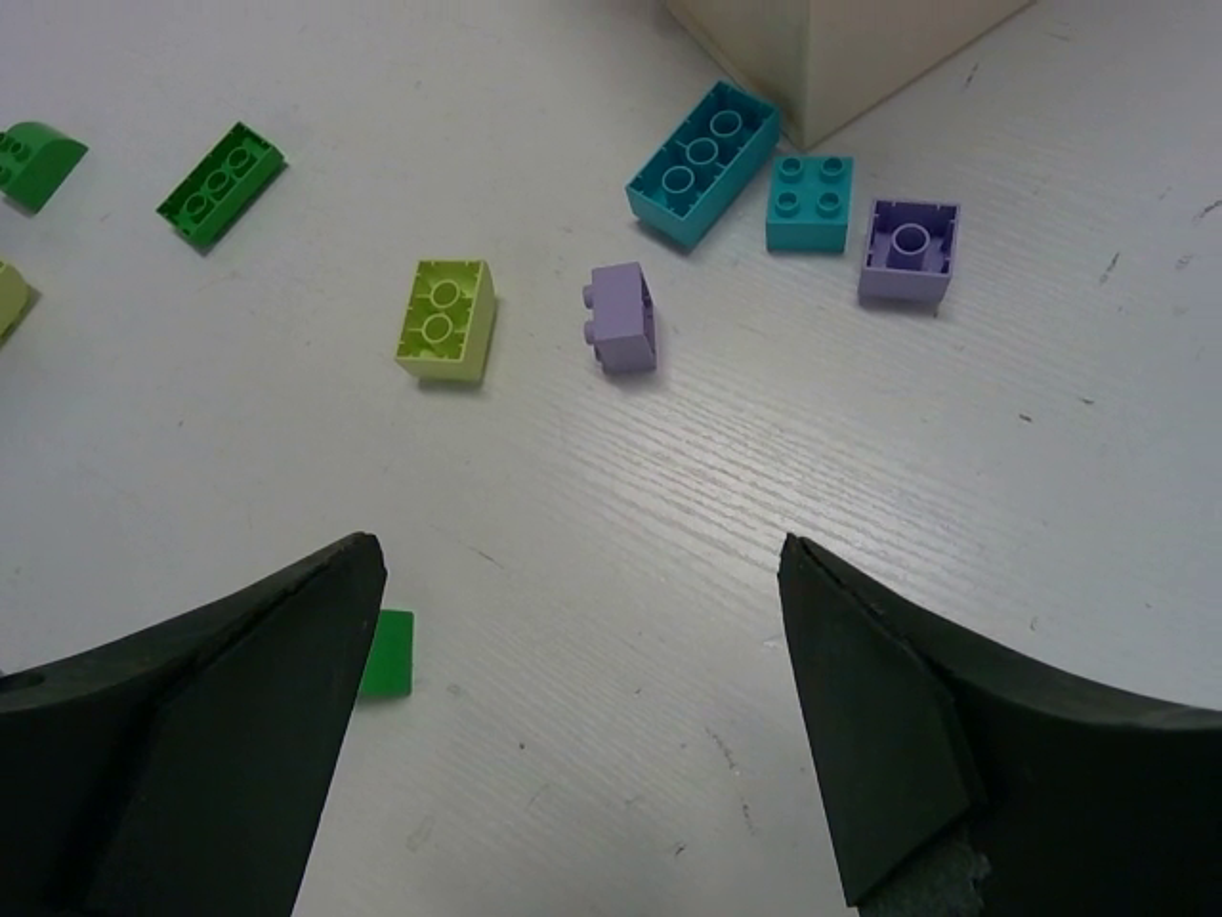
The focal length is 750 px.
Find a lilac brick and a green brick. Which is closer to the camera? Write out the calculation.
Lilac brick: pixel (617, 333), depth ≈ 28.1 cm
Green brick: pixel (205, 205), depth ≈ 37.3 cm
Compare the depths: 28.1 < 37.3
Answer: lilac brick
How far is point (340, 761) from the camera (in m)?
0.289
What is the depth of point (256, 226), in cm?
37.8
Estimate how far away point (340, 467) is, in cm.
32.6
